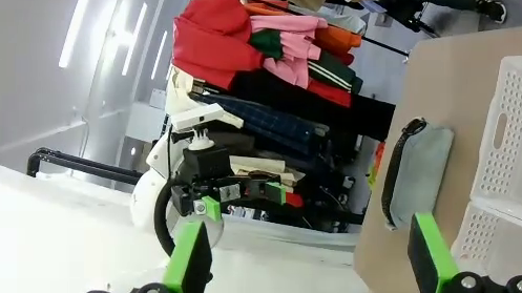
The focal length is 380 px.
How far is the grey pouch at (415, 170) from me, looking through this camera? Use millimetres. 695 millimetres
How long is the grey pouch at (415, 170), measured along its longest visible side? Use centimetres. 20.4 centimetres
